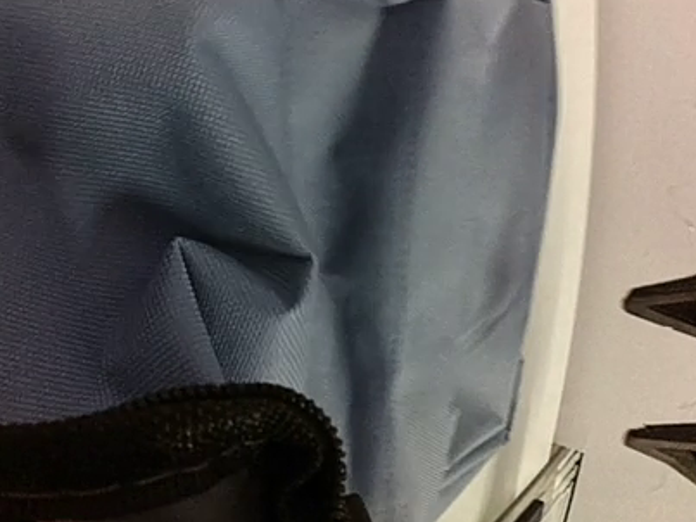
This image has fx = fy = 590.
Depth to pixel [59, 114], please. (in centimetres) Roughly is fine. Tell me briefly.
Approximately 11cm.

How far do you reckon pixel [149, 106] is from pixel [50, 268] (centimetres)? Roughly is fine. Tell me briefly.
Somewhere around 4cm.

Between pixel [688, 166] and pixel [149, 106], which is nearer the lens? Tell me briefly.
Pixel [149, 106], I think.

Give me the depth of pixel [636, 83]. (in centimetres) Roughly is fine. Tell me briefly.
Roughly 54cm from the viewpoint.

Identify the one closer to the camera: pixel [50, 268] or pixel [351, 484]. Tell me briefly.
The nearer one is pixel [50, 268].

